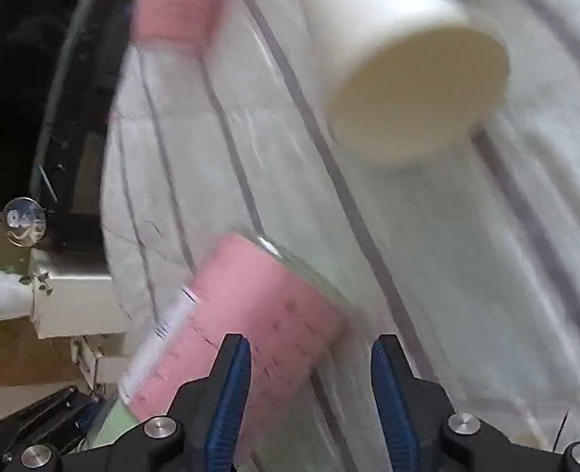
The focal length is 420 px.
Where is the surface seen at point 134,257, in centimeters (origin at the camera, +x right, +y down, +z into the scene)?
(-13.2, 1.8, 34.3)

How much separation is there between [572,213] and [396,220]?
0.253ft

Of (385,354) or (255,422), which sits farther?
(255,422)

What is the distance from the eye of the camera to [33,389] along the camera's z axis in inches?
70.91

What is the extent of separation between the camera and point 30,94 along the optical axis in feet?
4.639

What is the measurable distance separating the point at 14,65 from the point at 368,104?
174.8cm

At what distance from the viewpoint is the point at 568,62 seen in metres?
0.131

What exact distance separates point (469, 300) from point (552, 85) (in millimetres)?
94

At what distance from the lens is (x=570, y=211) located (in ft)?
0.431

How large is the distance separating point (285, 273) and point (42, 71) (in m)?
1.743

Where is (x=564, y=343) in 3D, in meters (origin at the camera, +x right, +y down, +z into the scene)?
(0.101, 0.040, 0.129)

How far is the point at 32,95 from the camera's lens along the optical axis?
1.421m

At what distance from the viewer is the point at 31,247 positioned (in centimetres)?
151.9

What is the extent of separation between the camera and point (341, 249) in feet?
0.664

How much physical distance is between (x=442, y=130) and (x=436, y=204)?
0.031m

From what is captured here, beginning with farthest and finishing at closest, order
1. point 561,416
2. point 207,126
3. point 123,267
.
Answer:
point 123,267
point 207,126
point 561,416

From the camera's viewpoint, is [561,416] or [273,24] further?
[273,24]

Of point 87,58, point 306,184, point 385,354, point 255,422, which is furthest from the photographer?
point 87,58

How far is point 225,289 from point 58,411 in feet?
0.437

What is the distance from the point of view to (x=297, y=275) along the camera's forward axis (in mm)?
159

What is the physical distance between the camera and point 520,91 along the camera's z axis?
146 millimetres

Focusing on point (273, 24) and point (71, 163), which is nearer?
point (273, 24)

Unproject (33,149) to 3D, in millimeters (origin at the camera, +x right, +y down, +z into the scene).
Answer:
(-1073, -362, 1513)
